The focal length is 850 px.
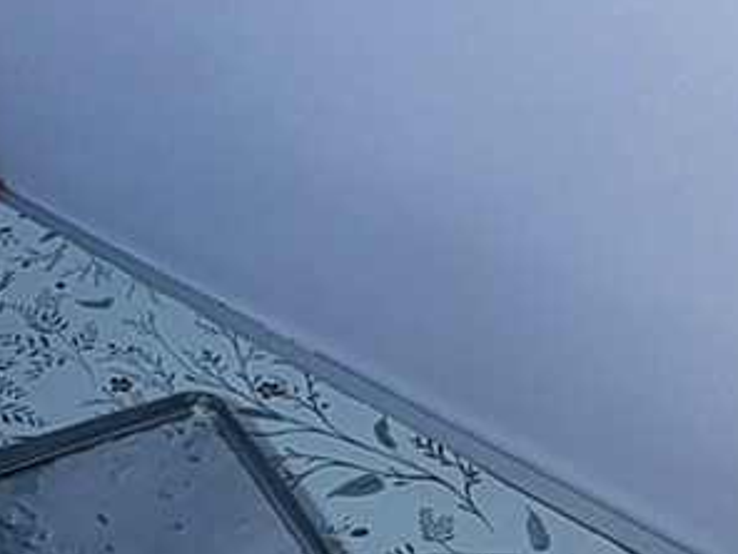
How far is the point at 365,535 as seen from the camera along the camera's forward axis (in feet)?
1.389

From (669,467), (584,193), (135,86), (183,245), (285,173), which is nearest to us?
(584,193)

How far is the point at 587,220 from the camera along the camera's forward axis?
0.415 metres

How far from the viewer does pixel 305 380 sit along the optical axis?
1.724 ft

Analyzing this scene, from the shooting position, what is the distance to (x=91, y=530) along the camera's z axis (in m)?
0.406

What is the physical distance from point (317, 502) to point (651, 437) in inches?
7.27

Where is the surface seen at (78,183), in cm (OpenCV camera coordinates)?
(-23.3, -7.9, 66.0)

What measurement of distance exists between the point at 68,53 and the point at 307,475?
370mm

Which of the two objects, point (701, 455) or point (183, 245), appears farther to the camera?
point (183, 245)

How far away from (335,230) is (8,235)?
0.974ft

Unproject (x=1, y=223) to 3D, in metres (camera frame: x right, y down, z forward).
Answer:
(-0.303, -0.049, 0.660)

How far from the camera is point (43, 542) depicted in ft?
1.293

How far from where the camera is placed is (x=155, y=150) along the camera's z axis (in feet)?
1.923

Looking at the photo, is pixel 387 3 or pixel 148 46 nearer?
pixel 387 3

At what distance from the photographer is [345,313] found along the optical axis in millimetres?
539

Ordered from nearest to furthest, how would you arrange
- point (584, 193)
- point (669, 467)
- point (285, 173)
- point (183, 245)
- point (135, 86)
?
point (584, 193) → point (669, 467) → point (285, 173) → point (135, 86) → point (183, 245)

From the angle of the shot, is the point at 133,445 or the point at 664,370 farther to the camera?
the point at 133,445

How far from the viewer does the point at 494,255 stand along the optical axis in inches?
17.94

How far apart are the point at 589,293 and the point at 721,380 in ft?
0.268

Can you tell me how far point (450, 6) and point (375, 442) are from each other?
0.244 m

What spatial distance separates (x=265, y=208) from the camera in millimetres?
545

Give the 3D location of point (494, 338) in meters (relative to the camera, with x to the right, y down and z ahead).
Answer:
(0.071, 0.034, 0.477)

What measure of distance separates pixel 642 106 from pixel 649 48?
0.091 ft
